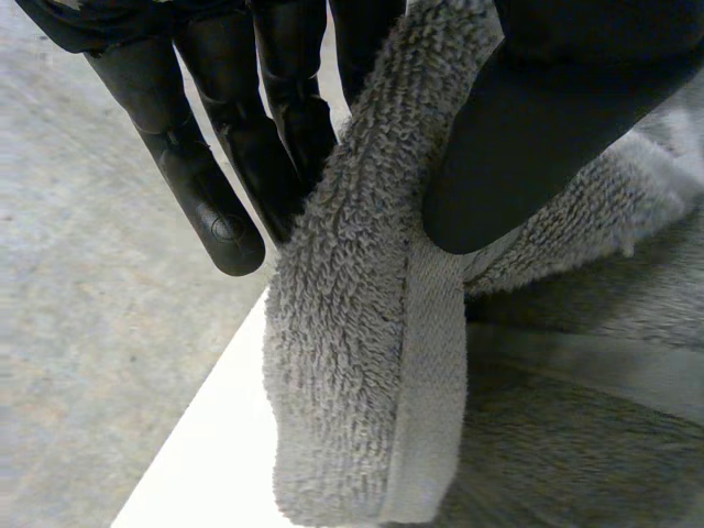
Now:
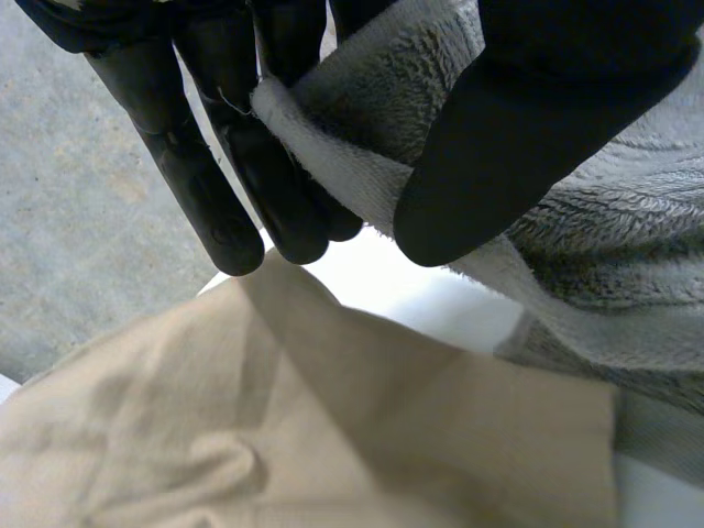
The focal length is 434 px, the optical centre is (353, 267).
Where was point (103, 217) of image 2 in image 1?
[23, 446]
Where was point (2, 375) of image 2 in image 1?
out of view
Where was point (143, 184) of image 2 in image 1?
[60, 403]
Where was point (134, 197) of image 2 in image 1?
[53, 418]
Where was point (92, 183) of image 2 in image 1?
[7, 417]
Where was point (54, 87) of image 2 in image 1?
out of view
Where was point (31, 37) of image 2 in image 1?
out of view
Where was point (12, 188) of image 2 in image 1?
out of view
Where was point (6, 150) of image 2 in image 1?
out of view
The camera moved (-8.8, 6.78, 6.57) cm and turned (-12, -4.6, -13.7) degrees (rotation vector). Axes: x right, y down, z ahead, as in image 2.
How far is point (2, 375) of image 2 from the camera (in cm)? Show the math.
In image 1: out of view, so can't triangulate
Estimated depth: about 49.8 cm
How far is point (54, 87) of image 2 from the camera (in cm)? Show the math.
In image 1: out of view, so can't triangulate
Estimated depth: about 46.1 cm
